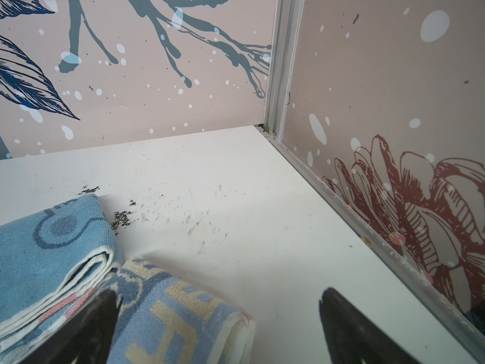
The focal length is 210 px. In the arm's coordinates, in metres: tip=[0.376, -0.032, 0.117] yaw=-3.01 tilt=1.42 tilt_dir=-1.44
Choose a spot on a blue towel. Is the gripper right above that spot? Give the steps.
Blue towel: at (22, 254)
Spot straight below the gripper: (221, 350)
Gap right in the image ≈ -0.197 m
Gap up in the image ≈ 0.077 m
Image right, in the arm's axes = (cos(yaw), sin(yaw)) = (cos(-3.01), sin(-3.01)) = (-0.991, -0.131)
Image up, in the arm's axes = (-sin(yaw), cos(yaw)) = (0.131, -0.991)
Move = gap right · image right + gap up · image up = -0.197 · (-0.991, -0.131) + 0.077 · (0.131, -0.991) = (0.205, -0.050) m
New position = tip + move = (0.376, -0.032) + (0.205, -0.050) = (0.581, -0.082) m
Distance to move = √(0.205² + (-0.050)²) = 0.211 m
Lined up (within 0.02 m)? 0.211 ≥ 0.02, so no
